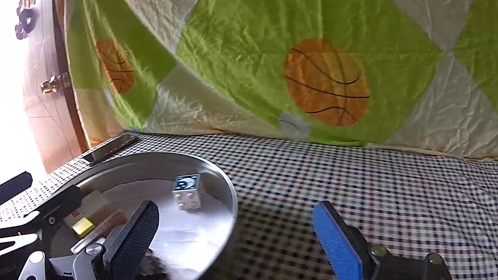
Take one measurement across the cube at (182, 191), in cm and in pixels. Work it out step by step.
Real span ≈ 3.6 cm
Edges: (172, 192), (199, 191)
Span in pixels = √((199 − 172)² + (192 − 191)²) = 27 px
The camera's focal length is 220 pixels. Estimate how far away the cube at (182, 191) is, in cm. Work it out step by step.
Depth = focal length × real span ÷ span in pixels = 220 × 3.6 ÷ 27 = 29.3 cm
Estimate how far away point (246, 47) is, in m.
0.381
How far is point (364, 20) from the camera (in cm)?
28.0
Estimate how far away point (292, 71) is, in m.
0.370
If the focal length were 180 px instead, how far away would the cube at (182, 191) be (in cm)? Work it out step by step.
Depth = focal length × real span ÷ span in pixels = 180 × 3.6 ÷ 27 = 24.0 cm
